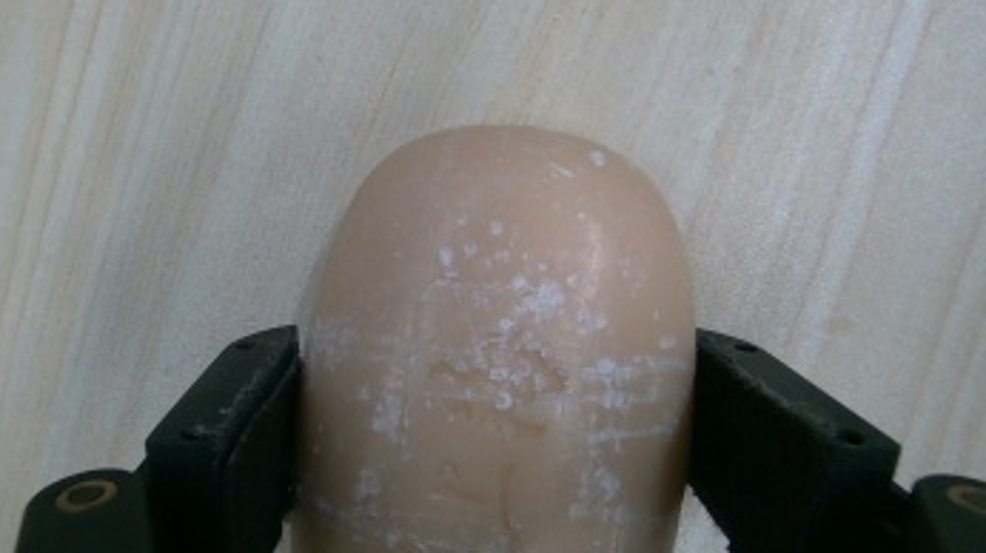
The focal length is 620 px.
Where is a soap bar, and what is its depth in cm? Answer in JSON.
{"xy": [497, 326], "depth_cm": 7.3}
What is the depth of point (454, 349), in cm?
7.3
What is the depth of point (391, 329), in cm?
7.5
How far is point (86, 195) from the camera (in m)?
0.115
